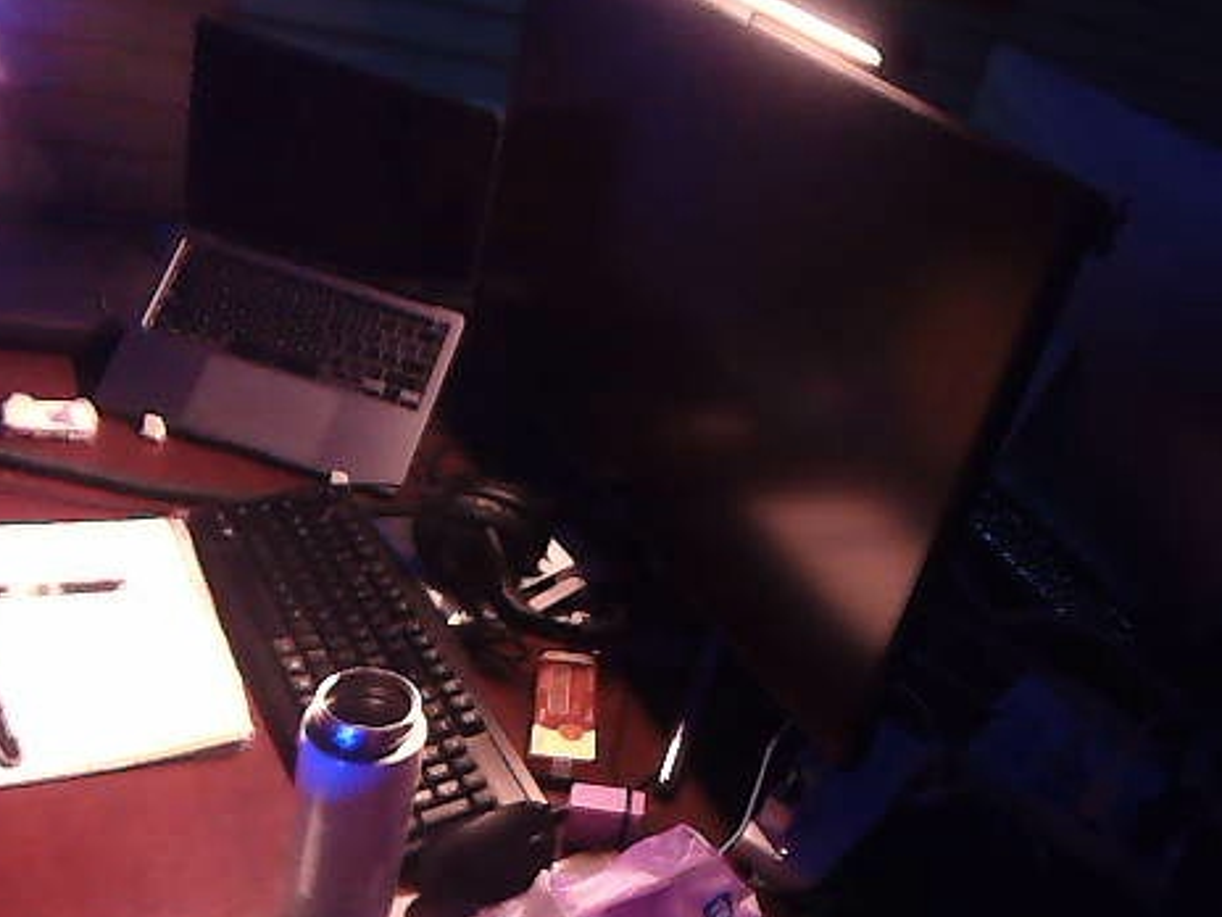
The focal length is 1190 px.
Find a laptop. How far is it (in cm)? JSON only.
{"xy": [293, 338], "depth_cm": 124.8}
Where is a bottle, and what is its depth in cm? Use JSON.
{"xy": [364, 723], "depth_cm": 69.3}
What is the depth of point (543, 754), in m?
0.95
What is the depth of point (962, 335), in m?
0.72
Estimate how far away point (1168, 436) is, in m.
1.27
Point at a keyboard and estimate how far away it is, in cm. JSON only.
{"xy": [317, 596], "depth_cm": 101.5}
